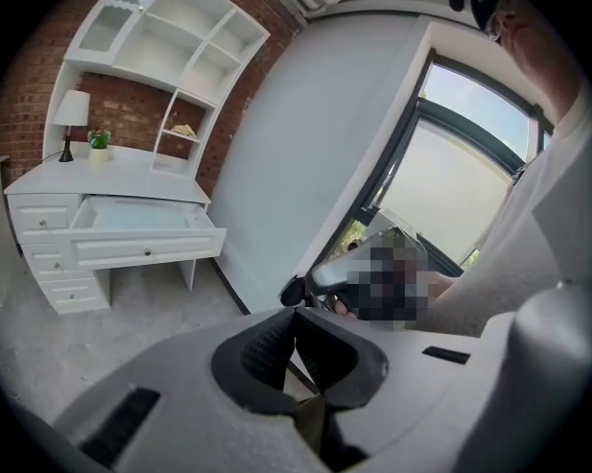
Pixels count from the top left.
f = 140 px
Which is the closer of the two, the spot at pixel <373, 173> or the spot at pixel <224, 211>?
the spot at pixel <373, 173>
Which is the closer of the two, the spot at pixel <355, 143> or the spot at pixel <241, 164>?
the spot at pixel <355, 143>
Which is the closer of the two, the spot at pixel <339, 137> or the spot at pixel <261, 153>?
the spot at pixel <339, 137>
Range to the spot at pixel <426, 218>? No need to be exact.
83 cm
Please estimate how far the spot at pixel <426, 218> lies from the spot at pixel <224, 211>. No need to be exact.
160 cm
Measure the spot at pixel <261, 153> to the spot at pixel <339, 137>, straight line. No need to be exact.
55 cm
